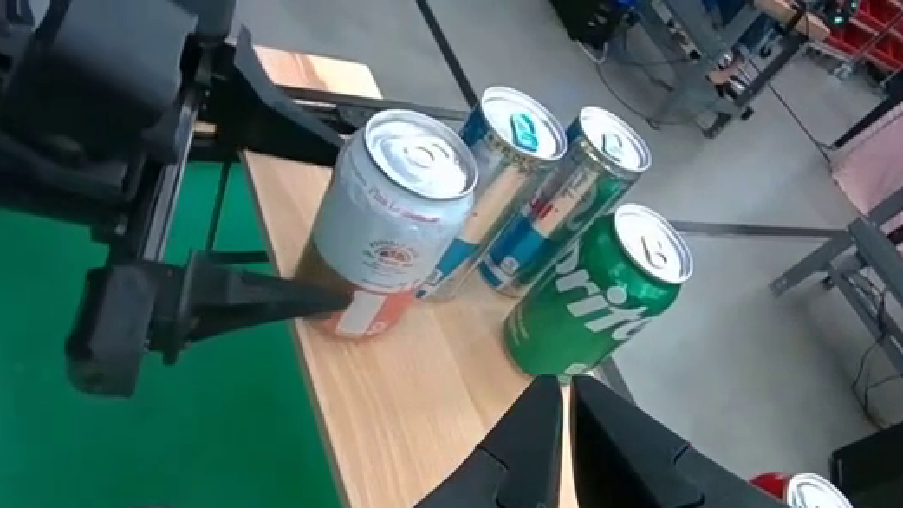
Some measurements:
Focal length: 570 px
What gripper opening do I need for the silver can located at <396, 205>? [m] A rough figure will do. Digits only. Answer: 0.06
